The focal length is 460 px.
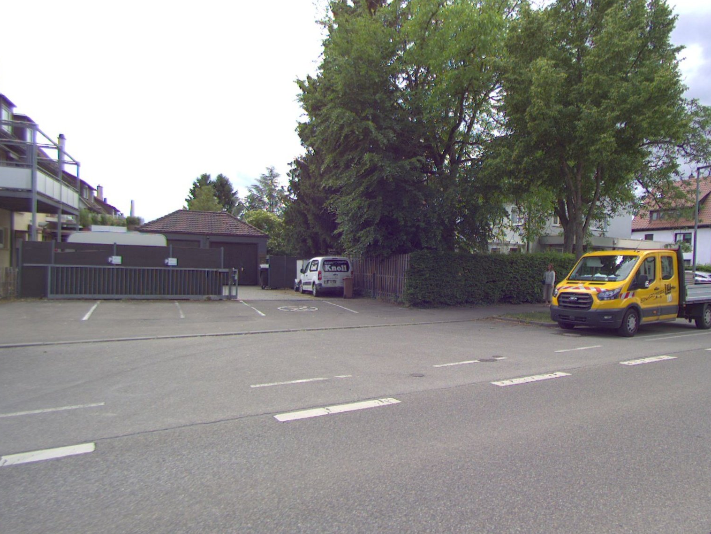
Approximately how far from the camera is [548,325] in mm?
12585

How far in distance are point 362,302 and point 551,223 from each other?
839 inches

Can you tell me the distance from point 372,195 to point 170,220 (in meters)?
17.5

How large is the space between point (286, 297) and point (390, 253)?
4444mm

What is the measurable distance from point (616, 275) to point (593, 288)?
24.3 inches

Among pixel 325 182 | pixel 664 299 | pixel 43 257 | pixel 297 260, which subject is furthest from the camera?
pixel 297 260

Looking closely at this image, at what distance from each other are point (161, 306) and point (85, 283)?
390 cm

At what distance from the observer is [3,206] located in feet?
72.4

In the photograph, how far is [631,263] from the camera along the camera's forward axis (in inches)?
447

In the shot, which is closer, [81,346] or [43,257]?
[81,346]

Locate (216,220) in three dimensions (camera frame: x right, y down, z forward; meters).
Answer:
(-9.57, -3.06, 32.59)

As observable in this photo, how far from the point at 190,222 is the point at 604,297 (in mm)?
26934

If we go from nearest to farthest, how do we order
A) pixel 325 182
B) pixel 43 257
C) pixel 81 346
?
pixel 81 346
pixel 43 257
pixel 325 182

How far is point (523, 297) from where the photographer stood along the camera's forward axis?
20.3 m

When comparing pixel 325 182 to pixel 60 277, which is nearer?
pixel 60 277

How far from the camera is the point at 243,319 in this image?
41.3 feet

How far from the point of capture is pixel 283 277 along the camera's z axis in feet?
91.9

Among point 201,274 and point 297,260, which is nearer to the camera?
point 201,274

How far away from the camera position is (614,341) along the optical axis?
9779 mm

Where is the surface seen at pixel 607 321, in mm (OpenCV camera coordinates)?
(6152, 1288, 10935)

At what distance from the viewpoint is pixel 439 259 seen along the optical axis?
17.1 metres

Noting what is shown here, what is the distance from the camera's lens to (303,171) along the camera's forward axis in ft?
93.0

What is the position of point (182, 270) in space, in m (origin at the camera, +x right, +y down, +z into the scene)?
(-6.47, 0.12, 17.71)
